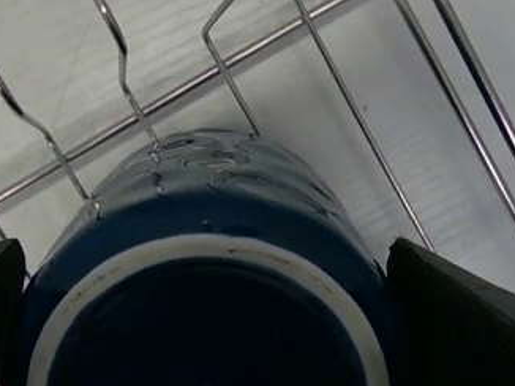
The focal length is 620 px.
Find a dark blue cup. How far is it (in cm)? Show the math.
Position in the image: (206, 367)
Edge pixels: (13, 329), (400, 329)
Size in the image = 400 - 13 = 387 px
Real size ≈ 7.1 cm
Depth = focal length × real size / size in the image = 620 × 7.1 / 387 = 11.4 cm
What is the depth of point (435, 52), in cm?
21.7
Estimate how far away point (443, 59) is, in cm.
21.7
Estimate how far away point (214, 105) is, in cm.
22.3
